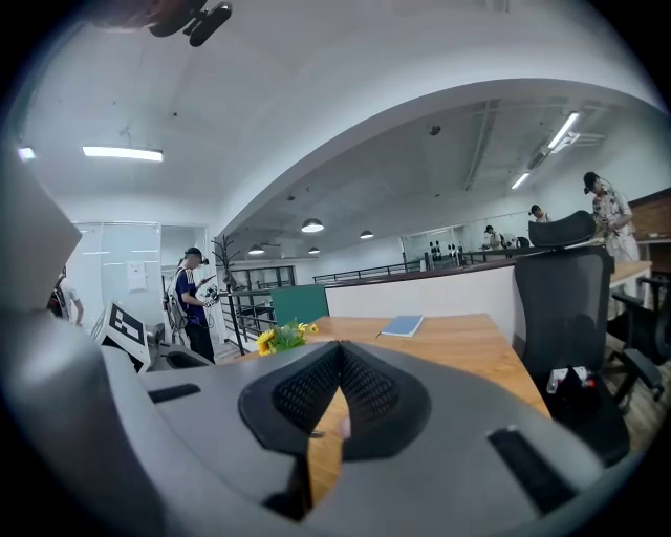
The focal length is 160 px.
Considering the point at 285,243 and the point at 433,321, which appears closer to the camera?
the point at 433,321

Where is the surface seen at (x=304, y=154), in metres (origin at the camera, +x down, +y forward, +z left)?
(-1.006, 1.259, 0.325)

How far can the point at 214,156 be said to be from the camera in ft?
7.342

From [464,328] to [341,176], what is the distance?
3.725m

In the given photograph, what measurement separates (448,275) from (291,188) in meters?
3.768

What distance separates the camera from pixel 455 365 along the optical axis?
1.134 ft

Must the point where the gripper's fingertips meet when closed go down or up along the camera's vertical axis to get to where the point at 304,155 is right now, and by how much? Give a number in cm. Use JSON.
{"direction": "up", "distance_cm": 104.7}

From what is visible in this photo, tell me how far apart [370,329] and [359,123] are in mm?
1402

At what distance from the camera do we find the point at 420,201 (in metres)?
4.666

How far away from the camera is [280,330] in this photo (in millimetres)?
467

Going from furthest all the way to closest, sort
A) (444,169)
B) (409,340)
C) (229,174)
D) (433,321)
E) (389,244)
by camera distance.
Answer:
(389,244), (444,169), (229,174), (433,321), (409,340)

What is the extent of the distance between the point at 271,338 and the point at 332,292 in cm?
62.5

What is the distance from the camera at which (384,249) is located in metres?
4.966

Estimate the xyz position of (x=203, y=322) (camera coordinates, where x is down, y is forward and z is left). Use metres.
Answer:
(0.542, 1.150, 1.266)

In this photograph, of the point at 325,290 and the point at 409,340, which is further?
the point at 325,290

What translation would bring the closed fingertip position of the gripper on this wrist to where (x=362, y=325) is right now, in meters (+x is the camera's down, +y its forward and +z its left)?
(0.279, 0.710, -0.127)

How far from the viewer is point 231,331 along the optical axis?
108.69 inches

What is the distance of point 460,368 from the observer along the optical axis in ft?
1.070

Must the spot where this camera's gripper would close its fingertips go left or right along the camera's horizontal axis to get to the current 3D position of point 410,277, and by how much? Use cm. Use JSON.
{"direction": "right", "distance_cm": 38.5}

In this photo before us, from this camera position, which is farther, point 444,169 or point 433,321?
point 444,169

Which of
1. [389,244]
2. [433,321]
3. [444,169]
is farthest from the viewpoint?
[389,244]

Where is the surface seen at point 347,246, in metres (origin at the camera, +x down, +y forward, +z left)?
(-0.599, 5.378, -0.261)

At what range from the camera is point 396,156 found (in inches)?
114.08

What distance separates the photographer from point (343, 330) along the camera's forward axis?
791 mm

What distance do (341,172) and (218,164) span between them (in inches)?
104.78

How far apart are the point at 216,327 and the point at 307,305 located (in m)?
2.657

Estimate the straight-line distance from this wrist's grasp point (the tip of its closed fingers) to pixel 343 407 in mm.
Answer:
347
